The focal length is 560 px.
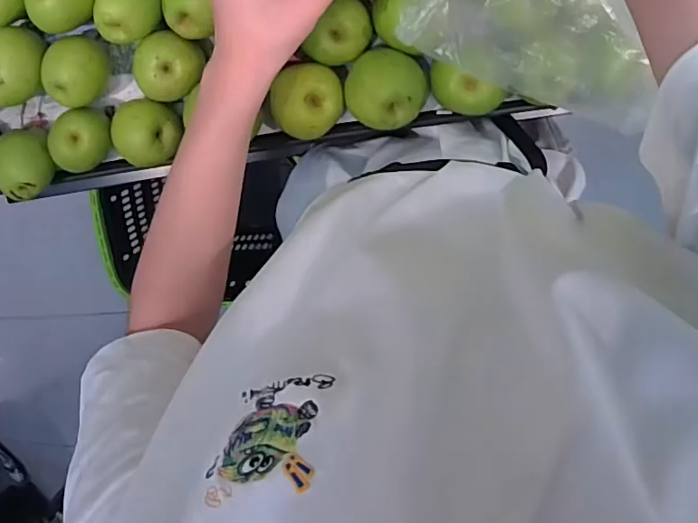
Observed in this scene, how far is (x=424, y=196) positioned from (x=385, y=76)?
138mm

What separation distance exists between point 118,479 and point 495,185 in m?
0.335

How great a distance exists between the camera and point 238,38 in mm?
363

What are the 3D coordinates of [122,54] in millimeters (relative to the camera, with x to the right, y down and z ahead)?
(-244, -223, 539)

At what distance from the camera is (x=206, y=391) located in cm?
31.3

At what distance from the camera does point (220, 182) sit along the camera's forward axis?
415 mm

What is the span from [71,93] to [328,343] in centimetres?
37.8

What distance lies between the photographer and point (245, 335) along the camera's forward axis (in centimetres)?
33.9

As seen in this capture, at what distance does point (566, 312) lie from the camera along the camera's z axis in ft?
0.819

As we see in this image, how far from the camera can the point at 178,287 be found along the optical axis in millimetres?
427

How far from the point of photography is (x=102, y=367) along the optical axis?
391mm

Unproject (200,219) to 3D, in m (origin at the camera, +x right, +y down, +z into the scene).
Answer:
(-0.114, -0.032, 0.418)

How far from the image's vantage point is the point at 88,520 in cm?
25.7

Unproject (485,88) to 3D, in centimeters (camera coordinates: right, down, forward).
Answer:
(13.1, -15.6, 49.3)

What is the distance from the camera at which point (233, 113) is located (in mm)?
388
